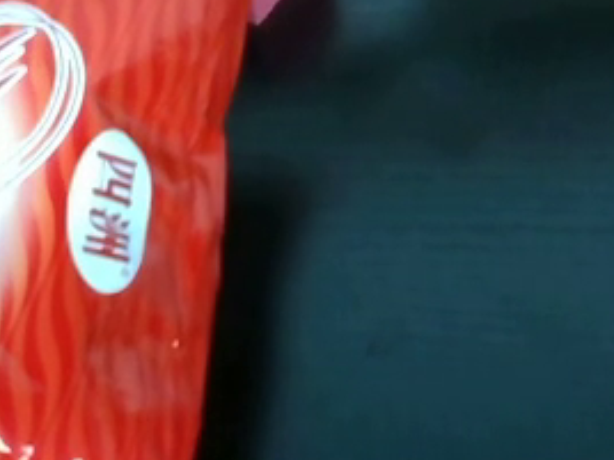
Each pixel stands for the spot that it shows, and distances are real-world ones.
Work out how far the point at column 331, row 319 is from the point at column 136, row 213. 0.070 metres
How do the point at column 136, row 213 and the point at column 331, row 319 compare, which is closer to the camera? The point at column 136, row 213
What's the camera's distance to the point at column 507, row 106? 0.371 metres
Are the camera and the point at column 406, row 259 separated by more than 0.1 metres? Yes
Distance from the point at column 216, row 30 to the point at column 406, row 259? 0.079 metres
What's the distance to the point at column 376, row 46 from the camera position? 0.386 metres
